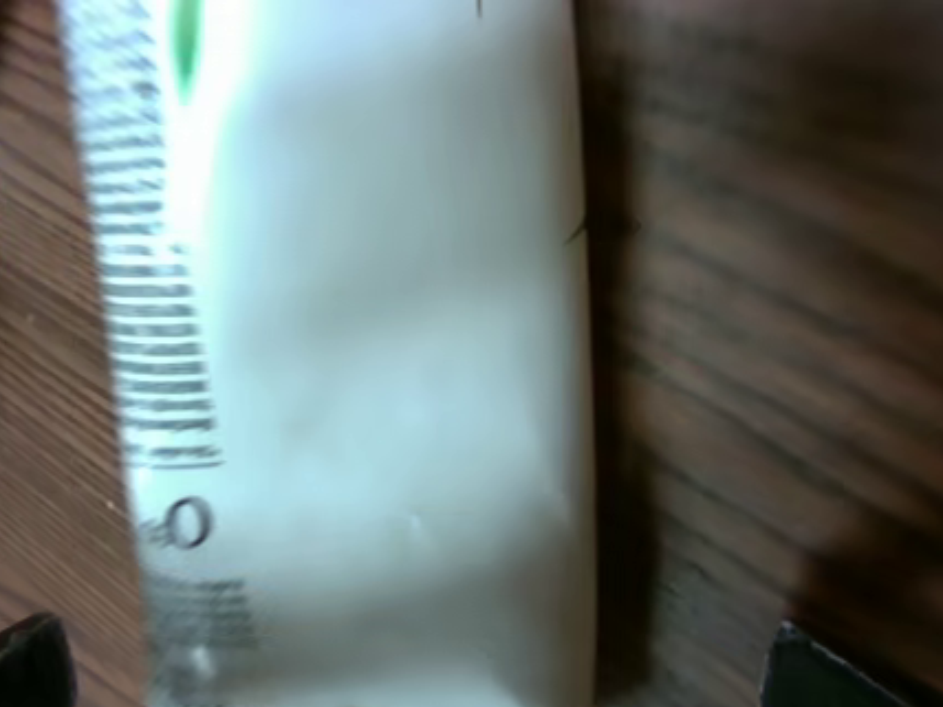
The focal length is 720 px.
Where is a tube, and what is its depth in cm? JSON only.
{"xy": [329, 139], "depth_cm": 6.9}
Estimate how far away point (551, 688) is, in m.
0.088
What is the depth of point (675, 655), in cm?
10.9
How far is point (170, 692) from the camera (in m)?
0.086
